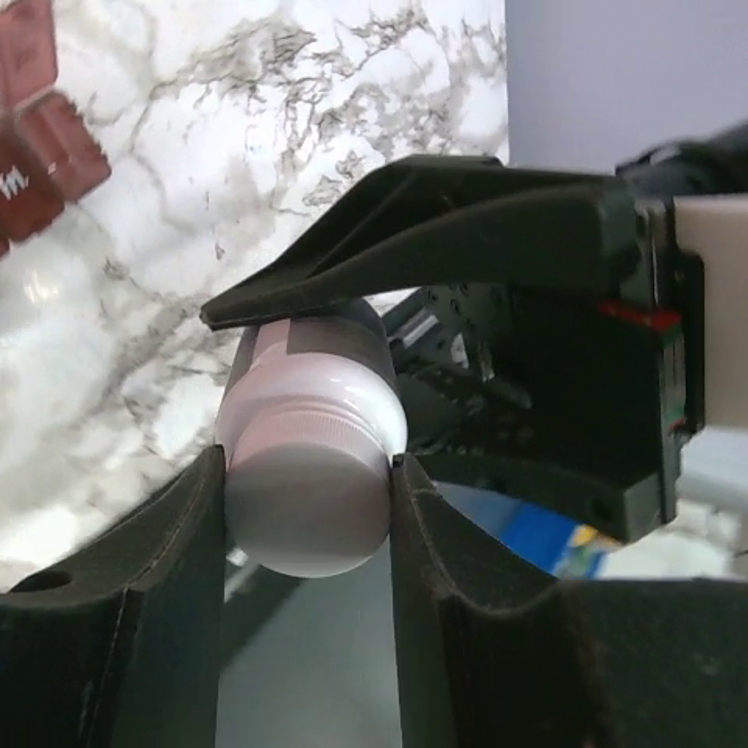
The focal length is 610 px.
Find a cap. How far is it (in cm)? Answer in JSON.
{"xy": [307, 479], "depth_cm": 13.1}
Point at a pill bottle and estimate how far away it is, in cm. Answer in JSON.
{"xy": [310, 424], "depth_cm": 13.3}
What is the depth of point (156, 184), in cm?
31.1
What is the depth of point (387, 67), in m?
0.446
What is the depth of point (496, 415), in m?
0.196
